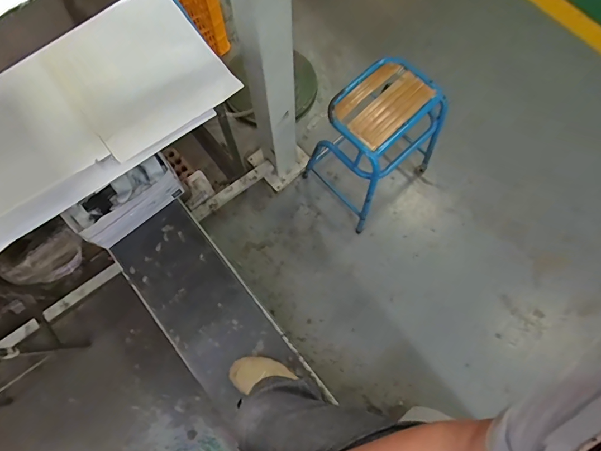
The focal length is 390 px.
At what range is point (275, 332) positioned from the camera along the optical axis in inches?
42.45

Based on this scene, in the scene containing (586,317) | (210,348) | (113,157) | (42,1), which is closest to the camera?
(42,1)

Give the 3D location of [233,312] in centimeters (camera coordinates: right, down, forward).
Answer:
(-19.0, 24.5, 109.7)

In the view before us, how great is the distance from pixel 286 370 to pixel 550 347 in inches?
36.74

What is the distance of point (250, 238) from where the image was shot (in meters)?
1.440

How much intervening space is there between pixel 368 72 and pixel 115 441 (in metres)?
1.391

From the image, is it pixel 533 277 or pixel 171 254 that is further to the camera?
pixel 533 277

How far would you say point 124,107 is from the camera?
34.13 inches

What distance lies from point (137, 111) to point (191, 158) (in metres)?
0.741

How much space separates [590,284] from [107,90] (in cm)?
164.6

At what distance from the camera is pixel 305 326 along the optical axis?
4.454 feet

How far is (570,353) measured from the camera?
1317 mm

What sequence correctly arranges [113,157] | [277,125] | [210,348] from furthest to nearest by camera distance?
1. [277,125]
2. [210,348]
3. [113,157]

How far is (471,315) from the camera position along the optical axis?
1387mm

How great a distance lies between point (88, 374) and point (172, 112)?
3.280 ft

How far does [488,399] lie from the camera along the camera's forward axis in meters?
1.265

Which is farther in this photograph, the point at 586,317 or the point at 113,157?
the point at 586,317

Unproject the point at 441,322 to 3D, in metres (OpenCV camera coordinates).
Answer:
(0.498, 0.344, 1.385)

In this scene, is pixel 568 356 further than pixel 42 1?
Yes

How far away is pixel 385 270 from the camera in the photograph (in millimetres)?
1439

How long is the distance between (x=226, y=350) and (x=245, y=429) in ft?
1.677

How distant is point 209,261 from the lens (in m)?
1.123

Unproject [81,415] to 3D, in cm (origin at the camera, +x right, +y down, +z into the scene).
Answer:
(-72.9, 63.2, 128.9)
